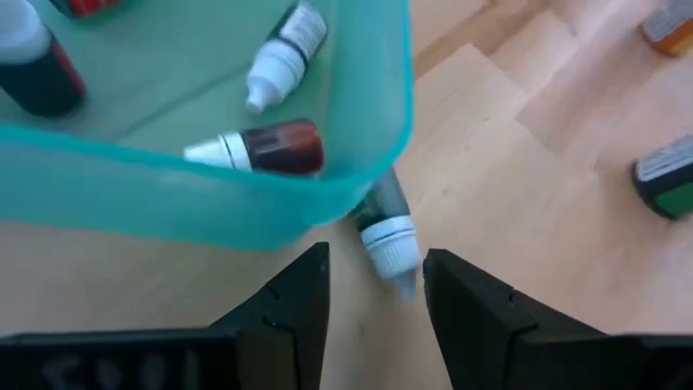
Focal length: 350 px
Question: If the robot picked up the teal tray at <218, 206>, would it need to carry it left or right to reach the dark green food coloring bottle at <386, 221>?
Answer: Right

Question: If the goal is to close the gap to the dark green food coloring bottle at <386, 221>, should the gripper travel up or down in the image?
Answer: Up

